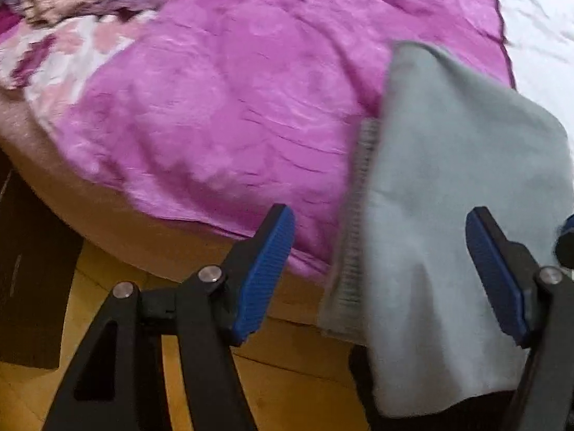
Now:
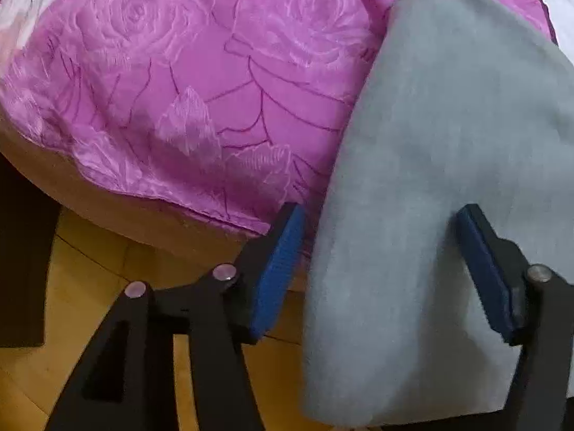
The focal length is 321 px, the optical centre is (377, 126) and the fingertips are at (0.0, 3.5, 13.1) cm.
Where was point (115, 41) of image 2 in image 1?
[159, 108]
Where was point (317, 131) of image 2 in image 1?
[313, 175]
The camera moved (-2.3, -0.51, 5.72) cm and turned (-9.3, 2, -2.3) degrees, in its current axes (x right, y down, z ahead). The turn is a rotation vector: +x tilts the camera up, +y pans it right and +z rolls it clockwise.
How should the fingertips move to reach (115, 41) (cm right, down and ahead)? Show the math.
Same point in image 1: (159, 108)
Lens distortion: too large to triangulate
Estimated depth ≈ 12.0 cm
Right of the camera ≈ -13.5 cm
Down from the camera ≈ -4.4 cm
Offset = (right, down, depth) - fingertips = (-13.5, -4.4, 12.0) - (0.0, 3.5, 13.1) = (-13.5, -7.9, -1.1) cm
If I closed now, would that point be between the fingertips? no
